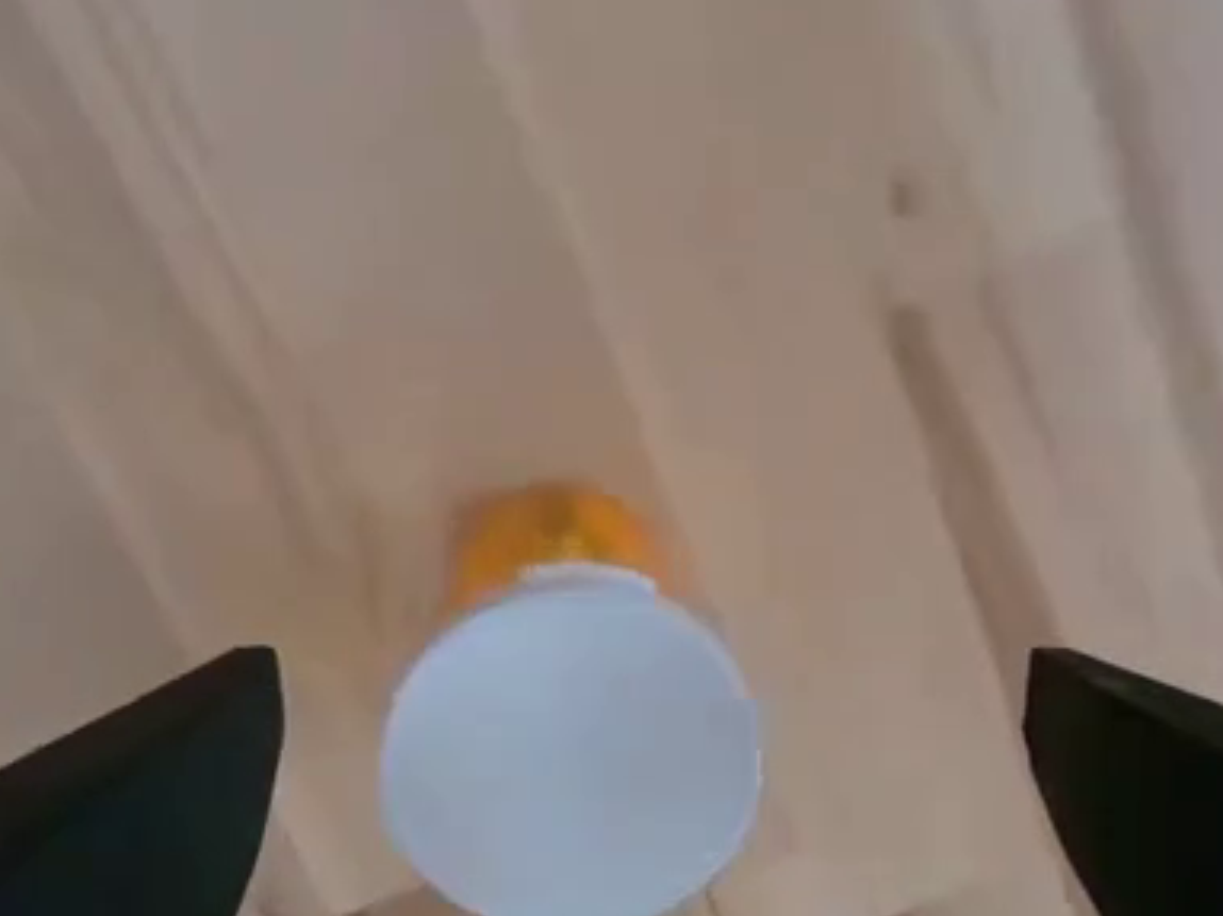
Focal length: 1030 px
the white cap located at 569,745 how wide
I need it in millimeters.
approx. 45 mm
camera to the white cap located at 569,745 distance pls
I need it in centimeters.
approx. 11.9 cm
